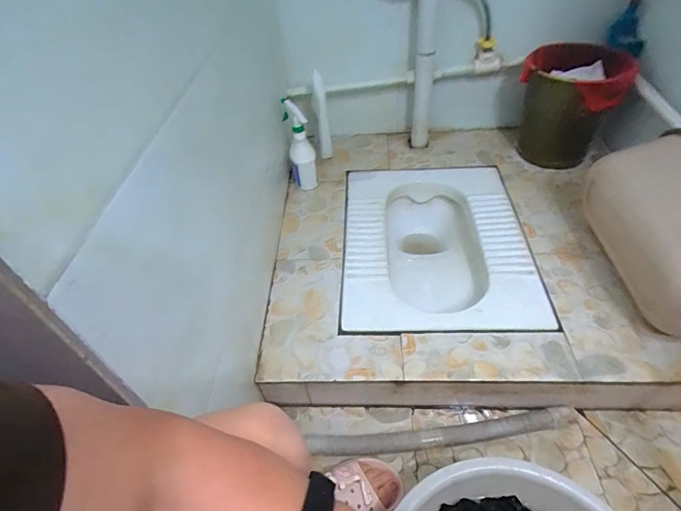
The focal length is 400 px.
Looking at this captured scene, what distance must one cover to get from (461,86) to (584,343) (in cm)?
76.6

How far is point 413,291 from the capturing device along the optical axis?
0.889 metres

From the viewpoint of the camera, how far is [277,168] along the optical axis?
3.366 ft

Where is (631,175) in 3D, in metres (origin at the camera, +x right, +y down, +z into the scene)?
(0.572, -0.157, 0.790)

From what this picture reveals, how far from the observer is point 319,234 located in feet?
3.181

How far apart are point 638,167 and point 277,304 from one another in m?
0.761

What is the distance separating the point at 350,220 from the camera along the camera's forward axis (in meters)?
1.005

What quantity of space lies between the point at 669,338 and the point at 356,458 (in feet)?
1.951

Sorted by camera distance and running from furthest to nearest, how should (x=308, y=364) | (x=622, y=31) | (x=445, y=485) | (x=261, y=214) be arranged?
1. (x=622, y=31)
2. (x=261, y=214)
3. (x=308, y=364)
4. (x=445, y=485)

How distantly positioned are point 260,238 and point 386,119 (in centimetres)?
62.6

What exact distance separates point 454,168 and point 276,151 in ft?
1.663

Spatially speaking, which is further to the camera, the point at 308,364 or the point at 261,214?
the point at 261,214

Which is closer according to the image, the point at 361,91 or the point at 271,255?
the point at 271,255

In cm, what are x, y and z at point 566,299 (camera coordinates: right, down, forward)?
(44.7, 8.7, 79.4)

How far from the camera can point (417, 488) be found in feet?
1.829

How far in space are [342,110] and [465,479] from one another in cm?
97.0

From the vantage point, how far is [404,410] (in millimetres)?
767

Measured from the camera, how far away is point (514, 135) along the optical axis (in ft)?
3.956

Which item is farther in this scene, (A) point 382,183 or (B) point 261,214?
(A) point 382,183

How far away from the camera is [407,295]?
34.10 inches

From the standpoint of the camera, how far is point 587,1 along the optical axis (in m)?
1.001

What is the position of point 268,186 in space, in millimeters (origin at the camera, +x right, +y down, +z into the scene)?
(-166, -160, 933)

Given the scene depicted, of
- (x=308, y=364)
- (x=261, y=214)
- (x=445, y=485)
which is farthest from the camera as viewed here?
(x=261, y=214)
